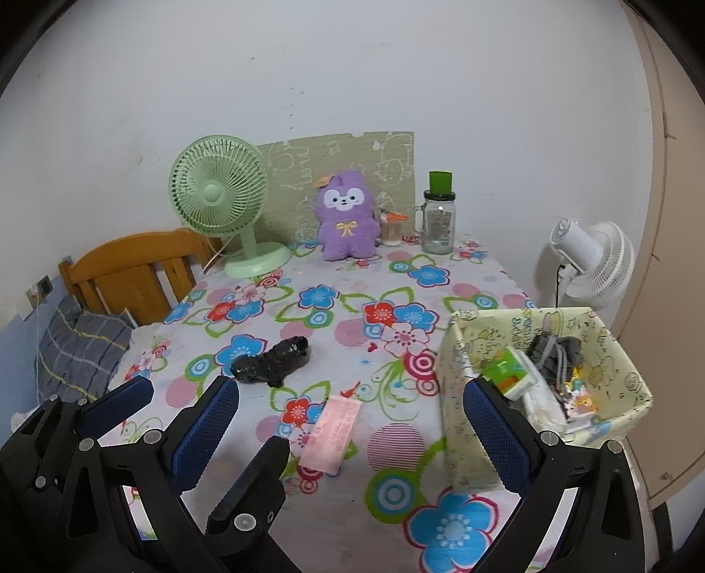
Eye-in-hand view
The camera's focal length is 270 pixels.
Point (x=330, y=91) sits 510 millimetres from the camera.
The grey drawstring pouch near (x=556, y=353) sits 215 millimetres from the camera.
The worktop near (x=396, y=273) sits 532 millimetres from the camera.
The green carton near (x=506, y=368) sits 207 millimetres from the camera.
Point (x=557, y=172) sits 575 millimetres from the camera.
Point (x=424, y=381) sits 307 millimetres from the camera.
